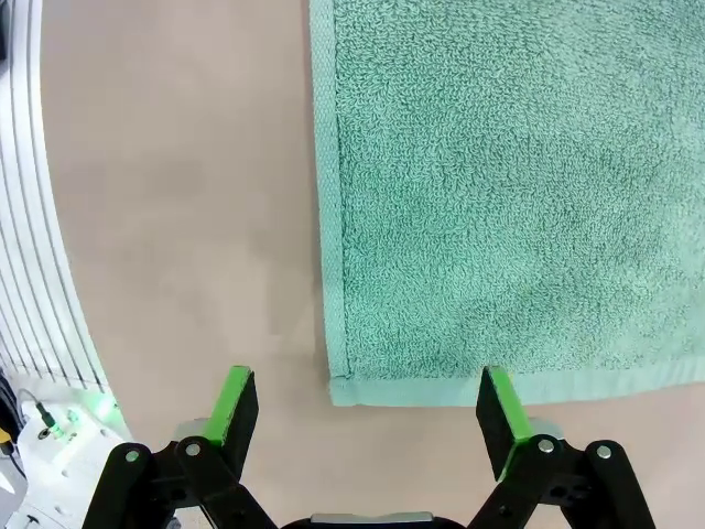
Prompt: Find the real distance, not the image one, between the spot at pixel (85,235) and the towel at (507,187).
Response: The direct distance between the spot at pixel (85,235) and the towel at (507,187) works out to 173 mm.

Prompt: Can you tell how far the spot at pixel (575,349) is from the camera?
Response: The depth of the spot at pixel (575,349) is 152 mm.

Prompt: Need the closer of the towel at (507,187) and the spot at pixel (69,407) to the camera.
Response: Of the towel at (507,187) and the spot at pixel (69,407), the one in front from the camera's view is the towel at (507,187).

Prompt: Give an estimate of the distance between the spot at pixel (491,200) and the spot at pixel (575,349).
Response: The direct distance between the spot at pixel (491,200) and the spot at pixel (575,349) works out to 79 mm.

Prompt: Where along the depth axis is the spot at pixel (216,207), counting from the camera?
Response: In this image, the depth of the spot at pixel (216,207) is roughly 139 mm.

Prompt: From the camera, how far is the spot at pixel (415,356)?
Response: From the viewpoint of this photo, the spot at pixel (415,356) is 158 mm away.

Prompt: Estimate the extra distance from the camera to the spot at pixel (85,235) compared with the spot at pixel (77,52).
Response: The spot at pixel (85,235) is more remote from the camera than the spot at pixel (77,52) by 33 mm.

